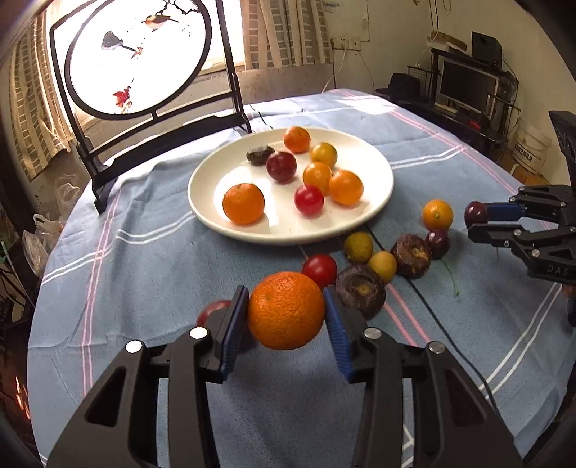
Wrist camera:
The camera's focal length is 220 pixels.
**How far does the red tomato at (319,269) lie from the point of view of this shot? I need it in millimetres. Just the number.**
169

**Locate a big orange with one point.**
(286,310)

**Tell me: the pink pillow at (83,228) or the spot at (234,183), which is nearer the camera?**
Not in view.

**Determine whether the spot at (177,157) is positioned at a distance of less than 800 millimetres from the camera.**
Yes.

**Any idea how far the spot at (411,393) is from the striped blue cloth at (144,274)? I need it in millimetres. Just the number.**
274

